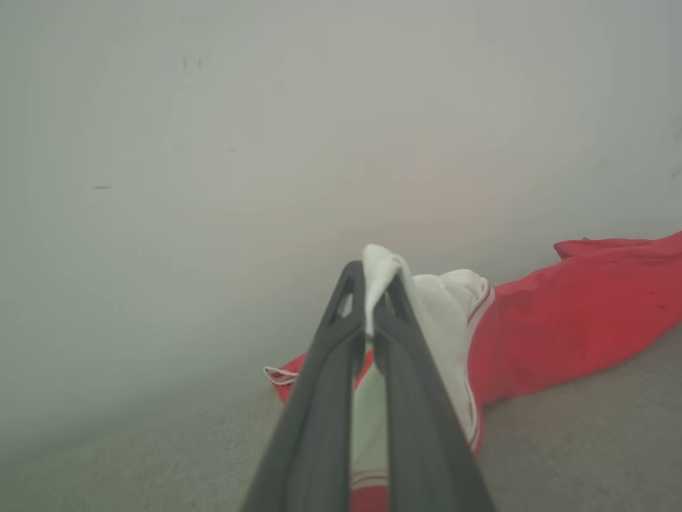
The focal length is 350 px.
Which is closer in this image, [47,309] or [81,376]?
[47,309]

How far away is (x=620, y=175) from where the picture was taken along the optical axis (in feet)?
1.564

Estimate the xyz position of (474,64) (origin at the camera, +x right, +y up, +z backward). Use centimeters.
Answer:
(14.9, 21.4, -36.5)

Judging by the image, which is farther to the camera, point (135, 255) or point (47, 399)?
point (47, 399)

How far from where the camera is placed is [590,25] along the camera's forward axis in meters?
0.369

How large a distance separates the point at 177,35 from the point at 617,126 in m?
0.548

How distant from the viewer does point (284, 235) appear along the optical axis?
41.1 cm

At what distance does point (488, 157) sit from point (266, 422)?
0.377m

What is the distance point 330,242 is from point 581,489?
321mm

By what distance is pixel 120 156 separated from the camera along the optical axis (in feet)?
1.132

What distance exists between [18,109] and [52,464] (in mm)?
288

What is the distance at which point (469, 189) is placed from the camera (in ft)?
1.421

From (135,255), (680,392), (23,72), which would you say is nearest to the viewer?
(680,392)

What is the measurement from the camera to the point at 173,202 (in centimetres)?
37.3

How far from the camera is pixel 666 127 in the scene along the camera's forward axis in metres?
0.456

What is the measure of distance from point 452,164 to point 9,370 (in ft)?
1.840

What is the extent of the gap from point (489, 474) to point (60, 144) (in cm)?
43.2

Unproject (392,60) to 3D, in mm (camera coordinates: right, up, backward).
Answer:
(54, 202, -348)

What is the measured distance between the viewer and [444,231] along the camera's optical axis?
0.452 m

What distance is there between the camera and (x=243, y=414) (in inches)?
11.28

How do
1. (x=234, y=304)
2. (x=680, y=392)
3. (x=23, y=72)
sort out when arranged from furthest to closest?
(x=234, y=304) > (x=23, y=72) > (x=680, y=392)

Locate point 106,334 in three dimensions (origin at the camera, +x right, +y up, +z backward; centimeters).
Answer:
(-26.1, -8.8, -42.2)

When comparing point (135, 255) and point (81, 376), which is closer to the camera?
point (135, 255)
